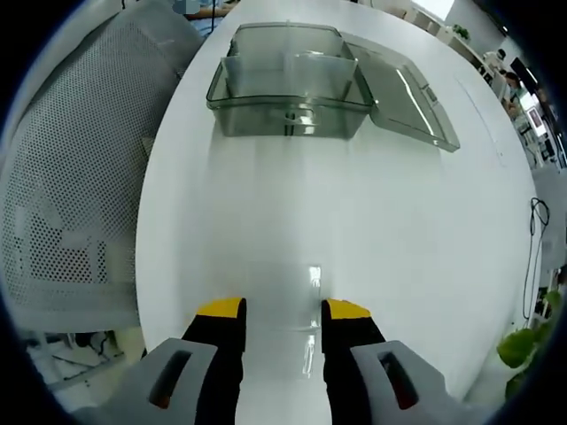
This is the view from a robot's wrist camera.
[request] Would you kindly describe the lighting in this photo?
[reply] Bright, with some reflections.
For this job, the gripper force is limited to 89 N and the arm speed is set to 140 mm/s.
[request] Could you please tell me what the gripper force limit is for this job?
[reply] The gripper force is limited to 89 N.
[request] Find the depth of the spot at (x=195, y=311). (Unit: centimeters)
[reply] about 11.6cm
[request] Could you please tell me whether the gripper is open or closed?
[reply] It is open.
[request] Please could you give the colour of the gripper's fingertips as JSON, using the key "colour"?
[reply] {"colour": "yellow"}
